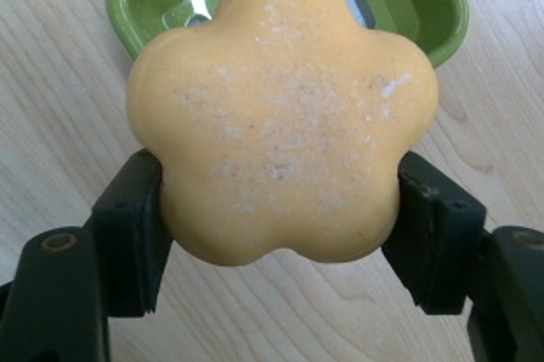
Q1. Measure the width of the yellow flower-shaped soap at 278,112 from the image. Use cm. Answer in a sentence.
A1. The width across the yellow flower-shaped soap at 278,112 works out to 6.0 cm.

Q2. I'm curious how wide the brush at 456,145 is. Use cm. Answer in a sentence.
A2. This photo doesn't show any brush.

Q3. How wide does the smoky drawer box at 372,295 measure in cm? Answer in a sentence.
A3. I can't tell, because I don't see any smoky drawer box.

